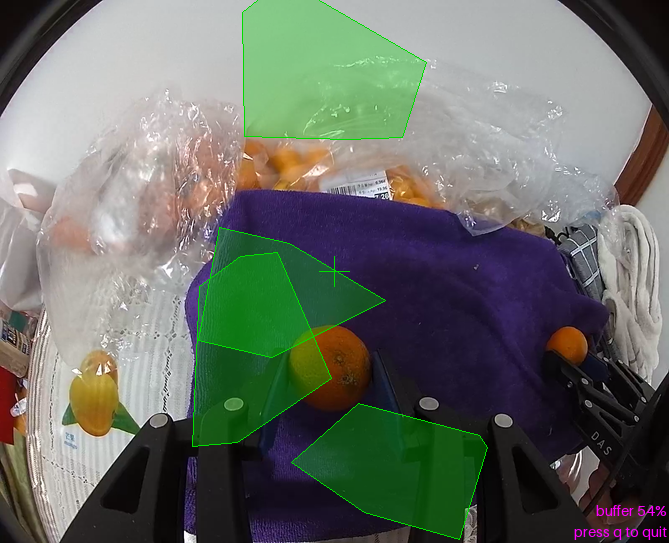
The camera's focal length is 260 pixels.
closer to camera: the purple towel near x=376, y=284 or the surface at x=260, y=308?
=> The surface at x=260, y=308, I think.
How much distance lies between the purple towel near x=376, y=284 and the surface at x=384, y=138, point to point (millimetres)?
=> Best guess: 128 mm.
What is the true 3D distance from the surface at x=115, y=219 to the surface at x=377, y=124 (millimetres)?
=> 234 mm or so.
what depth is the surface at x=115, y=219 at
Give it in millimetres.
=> The camera is 146 mm from the surface at x=115, y=219.
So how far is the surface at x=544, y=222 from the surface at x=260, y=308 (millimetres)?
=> 276 mm
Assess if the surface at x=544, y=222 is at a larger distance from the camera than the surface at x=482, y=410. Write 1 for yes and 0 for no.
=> 1
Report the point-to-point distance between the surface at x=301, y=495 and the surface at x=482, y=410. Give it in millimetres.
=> Estimated: 132 mm.
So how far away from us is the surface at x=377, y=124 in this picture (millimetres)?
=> Its depth is about 187 mm.
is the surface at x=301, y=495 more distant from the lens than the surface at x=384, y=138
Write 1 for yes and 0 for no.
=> 0
